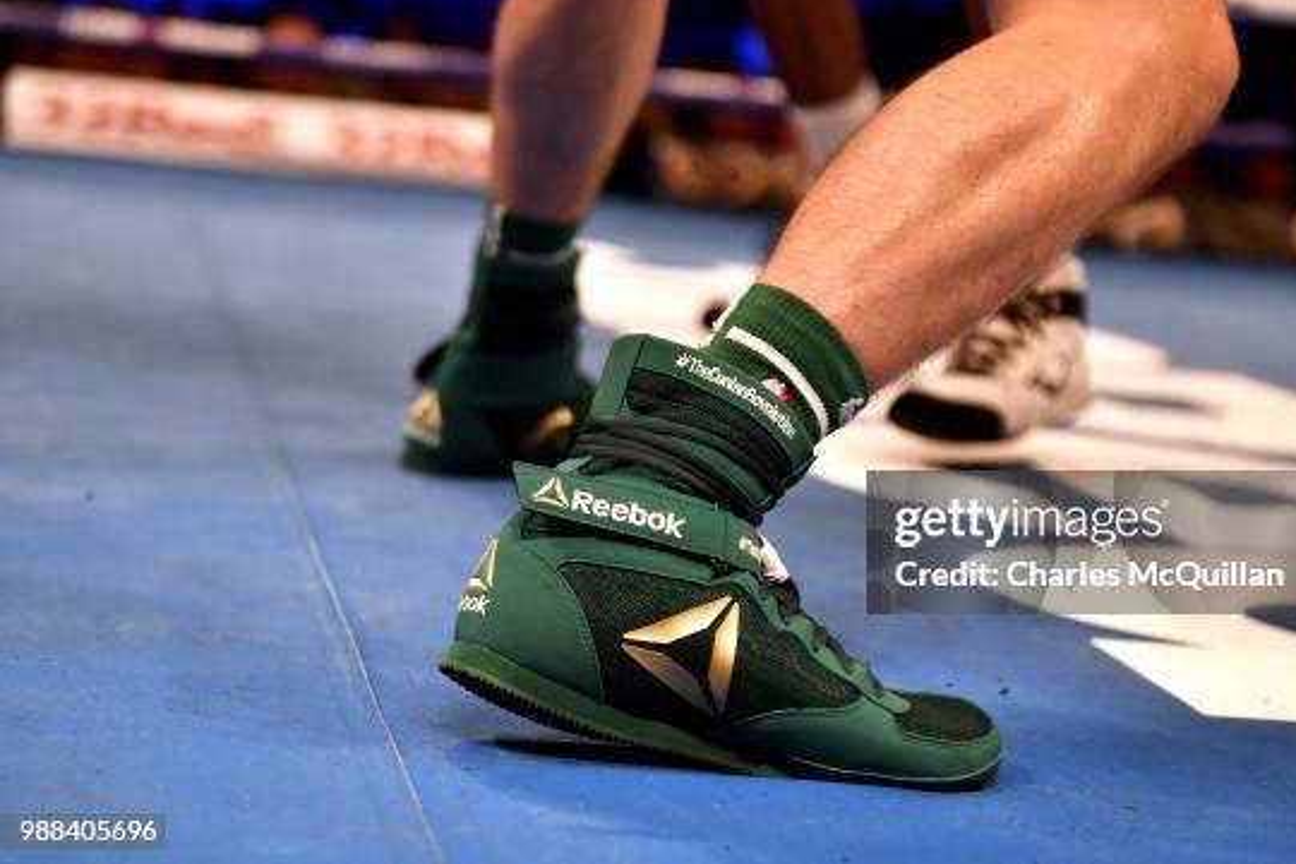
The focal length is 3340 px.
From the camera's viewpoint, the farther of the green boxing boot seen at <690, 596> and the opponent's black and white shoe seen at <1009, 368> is the opponent's black and white shoe.
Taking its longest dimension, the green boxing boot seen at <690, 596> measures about 0.3 m.
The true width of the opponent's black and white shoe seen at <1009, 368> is 0.1 m.
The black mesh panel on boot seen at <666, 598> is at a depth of 1.7 m.
